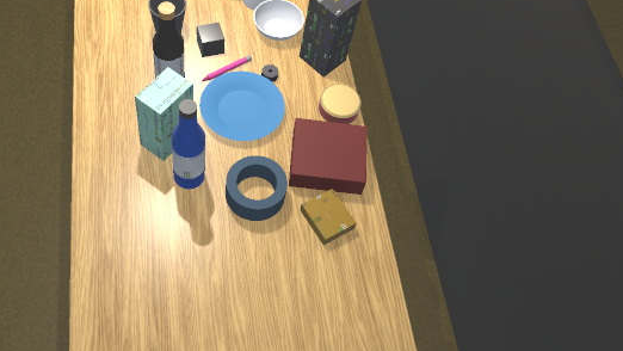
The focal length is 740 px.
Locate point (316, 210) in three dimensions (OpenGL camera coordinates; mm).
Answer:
(10, -65, -1397)

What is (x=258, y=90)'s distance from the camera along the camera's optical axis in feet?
5.053

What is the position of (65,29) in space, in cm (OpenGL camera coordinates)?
(-79.8, 47.3, -236.6)

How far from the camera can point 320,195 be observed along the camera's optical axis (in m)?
1.415

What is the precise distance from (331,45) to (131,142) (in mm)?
442

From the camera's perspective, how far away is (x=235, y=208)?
1.381m

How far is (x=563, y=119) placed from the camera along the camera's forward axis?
1.386 metres

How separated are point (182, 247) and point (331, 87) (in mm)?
454

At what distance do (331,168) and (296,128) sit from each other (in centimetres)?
11.0

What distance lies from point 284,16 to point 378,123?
766 mm

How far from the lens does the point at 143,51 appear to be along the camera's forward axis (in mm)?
1562

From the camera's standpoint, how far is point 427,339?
2008 mm

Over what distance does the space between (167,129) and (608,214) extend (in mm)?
783

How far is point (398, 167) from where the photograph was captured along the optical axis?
2266mm

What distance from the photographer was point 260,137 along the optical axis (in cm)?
146.9

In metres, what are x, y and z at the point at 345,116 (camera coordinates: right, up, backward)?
(0.068, 0.120, -1.504)

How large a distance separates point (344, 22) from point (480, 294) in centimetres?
77.3

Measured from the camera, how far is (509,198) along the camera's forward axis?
5.364 feet
